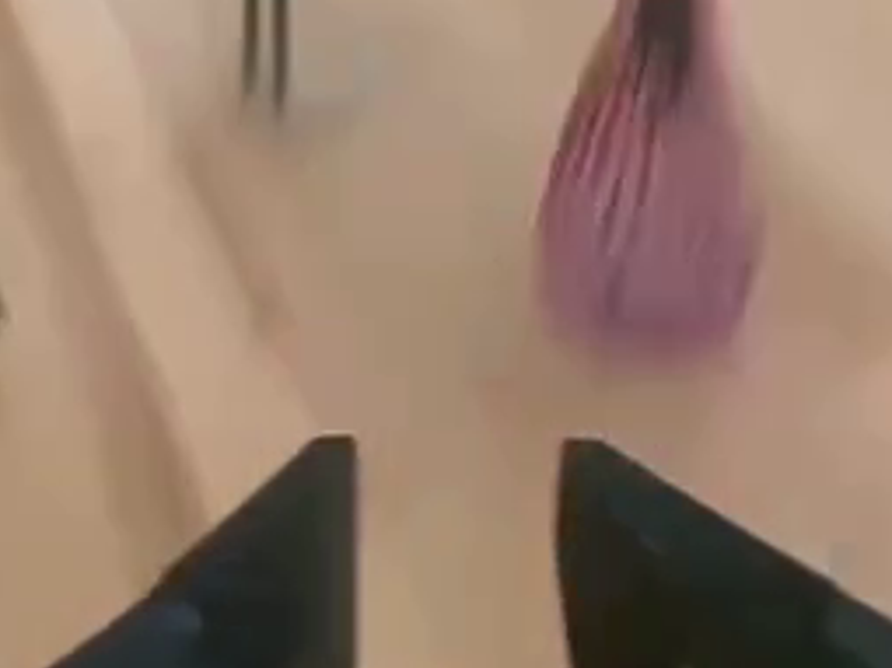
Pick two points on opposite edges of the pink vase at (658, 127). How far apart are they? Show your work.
True span ~ 4.7 cm
Endpoints: (564, 127), (736, 127)
Span in the image = 736 - 564 = 172 px
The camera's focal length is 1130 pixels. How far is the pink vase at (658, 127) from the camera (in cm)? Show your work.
Distance from the camera = focal length * true span / span in the image = 1130 * 4.7 / 172 = 30.9 cm
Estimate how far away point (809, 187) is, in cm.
38.6
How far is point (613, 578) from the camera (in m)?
0.087
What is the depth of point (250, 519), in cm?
8.3
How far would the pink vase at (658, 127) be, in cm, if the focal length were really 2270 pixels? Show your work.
Distance from the camera = focal length * true span / span in the image = 2270 * 4.7 / 172 = 62.0 cm
